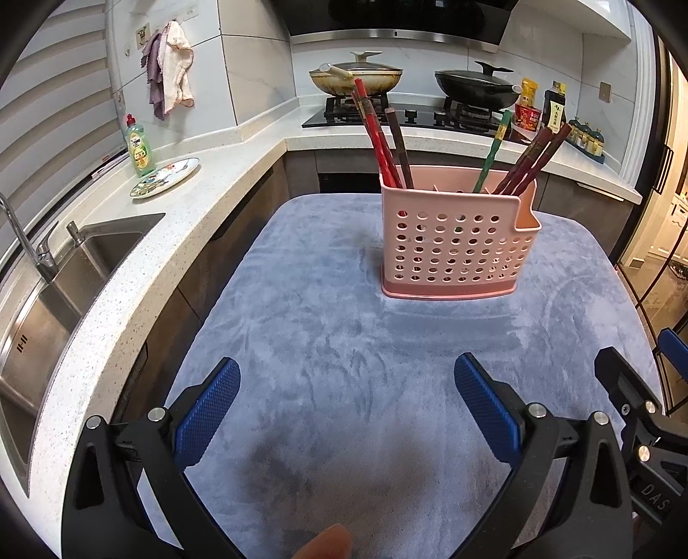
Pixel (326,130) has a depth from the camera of 66 centimeters.
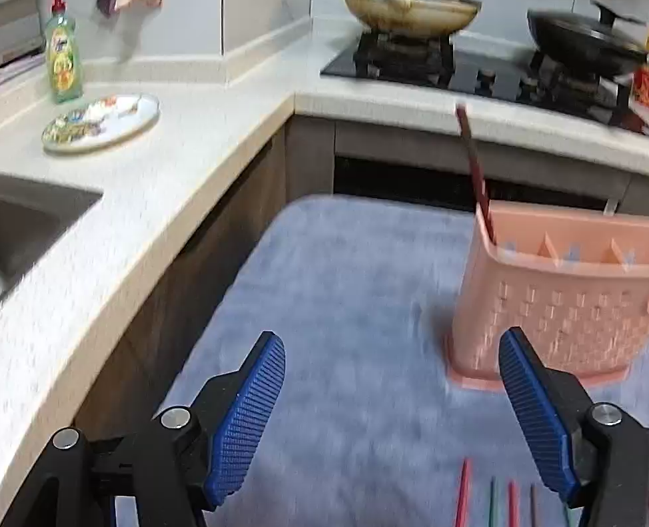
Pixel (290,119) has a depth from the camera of 72 centimeters.
